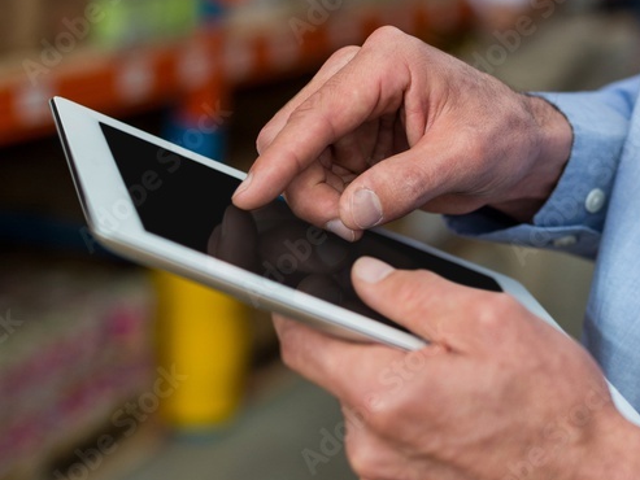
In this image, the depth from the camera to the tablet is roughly 27.2 inches.
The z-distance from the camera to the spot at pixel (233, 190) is 28.9 inches.
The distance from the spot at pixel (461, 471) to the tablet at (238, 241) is 4.5 inches.
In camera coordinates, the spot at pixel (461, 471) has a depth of 25.9 inches.
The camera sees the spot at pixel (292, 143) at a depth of 28.4 inches.
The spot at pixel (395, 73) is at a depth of 29.7 inches.
